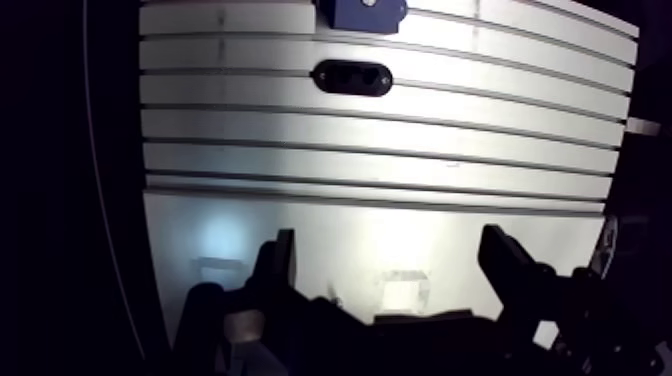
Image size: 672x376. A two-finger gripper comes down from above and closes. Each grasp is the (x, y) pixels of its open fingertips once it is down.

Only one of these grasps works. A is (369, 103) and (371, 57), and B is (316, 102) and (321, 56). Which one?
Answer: A

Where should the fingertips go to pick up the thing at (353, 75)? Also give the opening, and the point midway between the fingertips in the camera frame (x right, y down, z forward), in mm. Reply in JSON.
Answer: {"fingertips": [[341, 53], [347, 104]], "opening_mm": 69, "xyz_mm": [30, -149, 491]}

